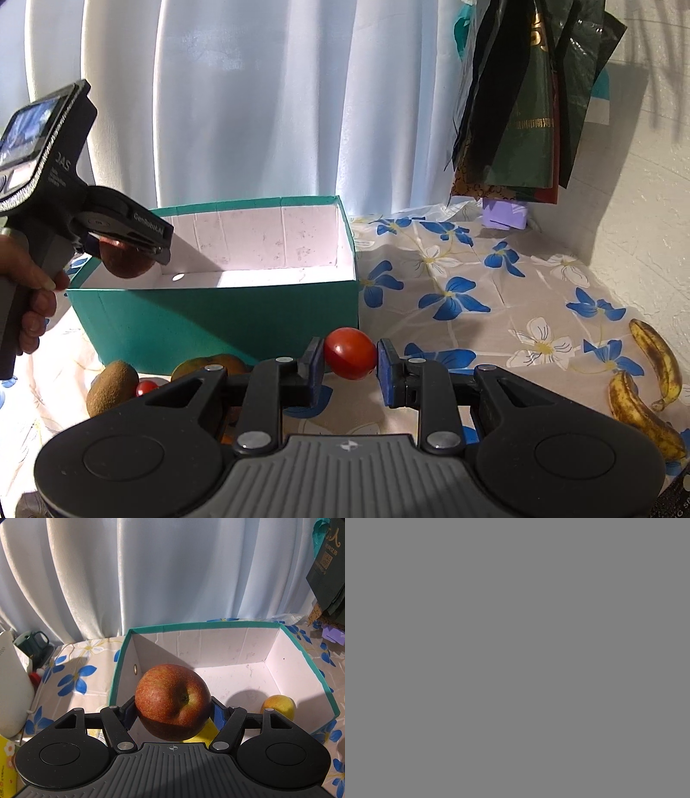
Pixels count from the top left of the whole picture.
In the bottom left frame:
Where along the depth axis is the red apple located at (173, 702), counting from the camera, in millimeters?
107 mm
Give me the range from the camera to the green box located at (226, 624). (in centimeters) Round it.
26 cm
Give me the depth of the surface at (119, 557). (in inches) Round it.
10 in
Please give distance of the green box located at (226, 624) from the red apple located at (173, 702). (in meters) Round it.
0.20 m
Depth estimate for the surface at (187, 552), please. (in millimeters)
302 mm
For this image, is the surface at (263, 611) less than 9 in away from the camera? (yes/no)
no
